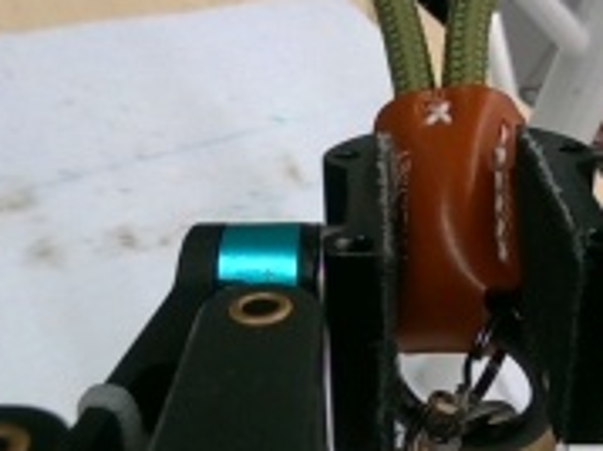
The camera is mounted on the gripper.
Prompt: What's the depth to the keychain @ 449,227 (inches)? Digits only.
Response: 3.8

Prompt: Tell me the distance between the camera and the spot at 284,297. Use inches. Digits only.
Response: 3.0

Prompt: the depth at the spot at 52,233 (inches)? Digits only.
Response: 14.5

Prompt: In the actual world, the spot at 52,233 is how far from the keychain @ 449,227 (inches)? Digits only.
Response: 12.1

Prompt: distance from camera to the spot at 385,159 (inches)? Digits only.
Response: 3.9

Prompt: Please report the distance between the lens and the spot at 314,28. Use inches. Digits only.
Response: 20.6

Prompt: What distance separates the spot at 426,254 from the camera (inches)? Digits only.
Response: 3.8

